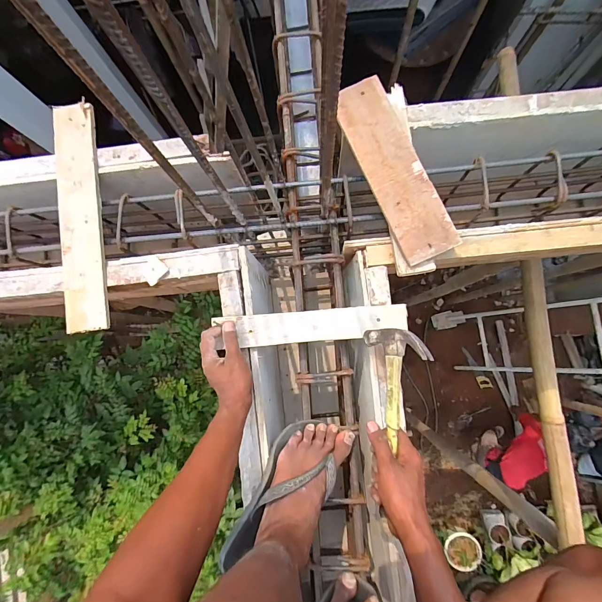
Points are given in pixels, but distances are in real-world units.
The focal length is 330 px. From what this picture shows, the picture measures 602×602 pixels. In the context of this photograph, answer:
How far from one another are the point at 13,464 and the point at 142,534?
1830mm

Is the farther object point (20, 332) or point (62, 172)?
point (20, 332)

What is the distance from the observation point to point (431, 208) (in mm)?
566

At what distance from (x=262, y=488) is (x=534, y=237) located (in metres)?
0.616

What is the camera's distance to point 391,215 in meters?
0.573

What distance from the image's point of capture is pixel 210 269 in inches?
24.44

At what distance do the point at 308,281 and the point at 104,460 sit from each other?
5.615 ft

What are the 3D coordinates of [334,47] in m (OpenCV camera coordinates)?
(0.027, -0.205, 0.271)

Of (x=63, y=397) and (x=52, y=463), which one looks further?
(x=63, y=397)

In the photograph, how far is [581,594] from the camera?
0.373m

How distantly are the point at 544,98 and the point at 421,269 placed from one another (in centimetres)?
37.4

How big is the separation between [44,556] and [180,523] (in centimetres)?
185.9

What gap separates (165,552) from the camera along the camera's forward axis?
0.321 meters

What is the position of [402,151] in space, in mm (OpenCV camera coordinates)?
(176, -258, 578)

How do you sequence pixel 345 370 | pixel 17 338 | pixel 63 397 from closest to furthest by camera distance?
1. pixel 345 370
2. pixel 63 397
3. pixel 17 338

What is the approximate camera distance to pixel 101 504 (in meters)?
1.692

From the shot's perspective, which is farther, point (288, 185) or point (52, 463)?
point (52, 463)

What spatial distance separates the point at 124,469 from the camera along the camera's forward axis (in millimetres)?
1819

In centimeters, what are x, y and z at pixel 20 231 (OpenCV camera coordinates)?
(-71.2, -17.7, 85.0)

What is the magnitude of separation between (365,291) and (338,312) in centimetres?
6.2

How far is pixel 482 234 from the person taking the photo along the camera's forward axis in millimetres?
581

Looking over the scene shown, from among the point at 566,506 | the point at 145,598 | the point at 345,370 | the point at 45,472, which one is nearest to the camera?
the point at 145,598

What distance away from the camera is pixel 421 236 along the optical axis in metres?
0.562
